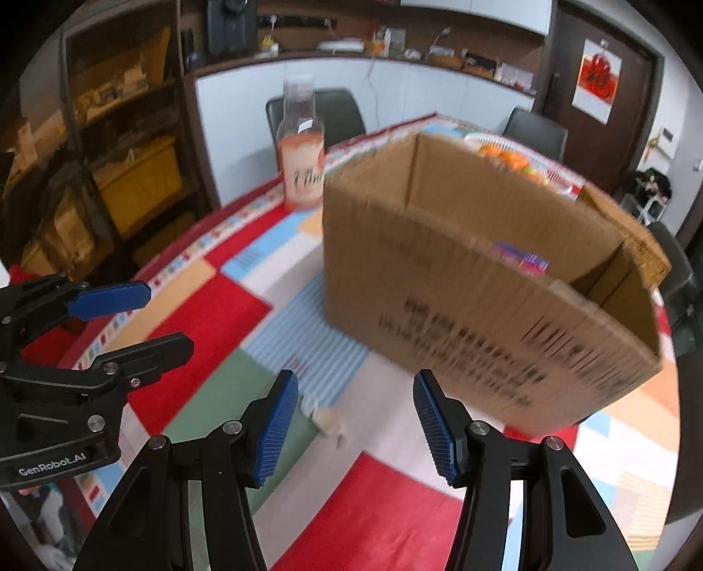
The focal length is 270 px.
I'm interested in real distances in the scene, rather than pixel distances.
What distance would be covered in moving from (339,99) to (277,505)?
1042 millimetres

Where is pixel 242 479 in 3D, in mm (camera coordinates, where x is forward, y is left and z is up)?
(62, 33, -51)

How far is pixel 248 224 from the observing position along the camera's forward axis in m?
0.36

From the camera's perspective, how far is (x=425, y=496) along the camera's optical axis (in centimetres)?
16.8

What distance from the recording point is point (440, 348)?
0.18 metres

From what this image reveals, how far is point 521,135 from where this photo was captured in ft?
3.68

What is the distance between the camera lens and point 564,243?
0.641ft

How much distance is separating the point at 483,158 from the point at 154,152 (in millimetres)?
1030

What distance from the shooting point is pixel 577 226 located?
177mm

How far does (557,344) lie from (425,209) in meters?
0.20

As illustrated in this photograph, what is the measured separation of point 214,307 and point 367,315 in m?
0.17

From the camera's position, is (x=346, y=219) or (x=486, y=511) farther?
(x=346, y=219)

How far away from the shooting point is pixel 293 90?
0.24 m

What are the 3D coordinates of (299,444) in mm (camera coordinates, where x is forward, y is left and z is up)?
(193, 44, -113)

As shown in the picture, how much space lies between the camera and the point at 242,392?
21.6 centimetres

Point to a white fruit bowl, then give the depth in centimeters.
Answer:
[505,151], 47.0 centimeters

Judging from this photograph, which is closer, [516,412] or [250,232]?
[516,412]

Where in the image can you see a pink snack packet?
(522,259)

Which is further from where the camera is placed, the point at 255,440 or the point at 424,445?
the point at 424,445
